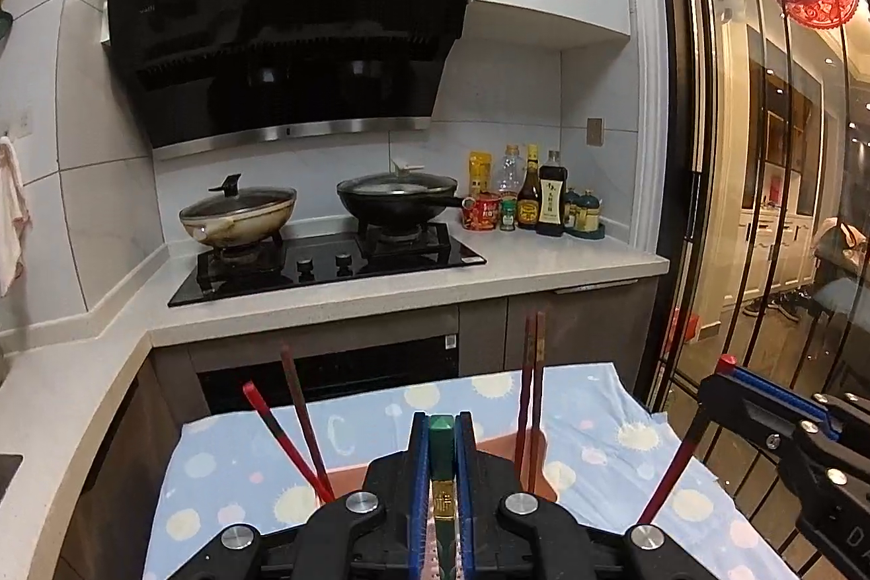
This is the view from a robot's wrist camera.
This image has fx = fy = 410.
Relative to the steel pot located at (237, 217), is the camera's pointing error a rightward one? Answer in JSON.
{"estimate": "yes"}
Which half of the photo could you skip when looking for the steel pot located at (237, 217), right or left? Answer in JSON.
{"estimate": "right"}
